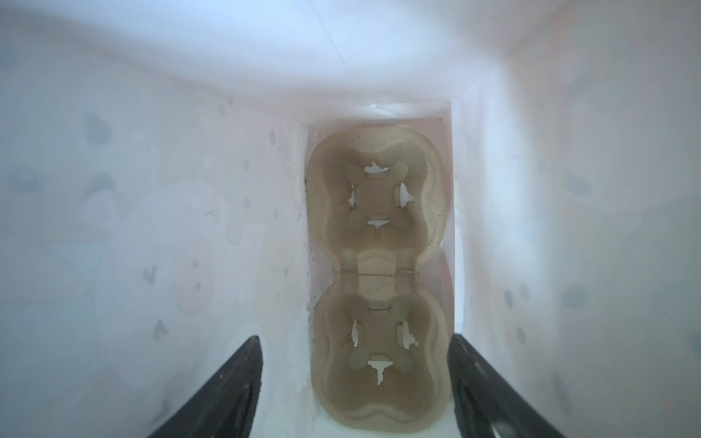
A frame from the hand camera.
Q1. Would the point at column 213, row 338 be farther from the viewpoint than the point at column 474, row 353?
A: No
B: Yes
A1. B

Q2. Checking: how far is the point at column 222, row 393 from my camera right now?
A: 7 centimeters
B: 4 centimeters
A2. A

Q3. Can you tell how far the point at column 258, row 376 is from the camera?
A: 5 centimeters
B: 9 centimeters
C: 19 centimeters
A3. B

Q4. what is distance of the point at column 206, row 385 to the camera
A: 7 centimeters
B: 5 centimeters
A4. A

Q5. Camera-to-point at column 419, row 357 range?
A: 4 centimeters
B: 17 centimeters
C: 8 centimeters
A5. B

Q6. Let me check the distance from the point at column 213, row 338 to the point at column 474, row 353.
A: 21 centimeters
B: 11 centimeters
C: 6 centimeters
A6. B

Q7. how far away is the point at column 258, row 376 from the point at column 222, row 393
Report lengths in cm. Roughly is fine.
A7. 3 centimeters

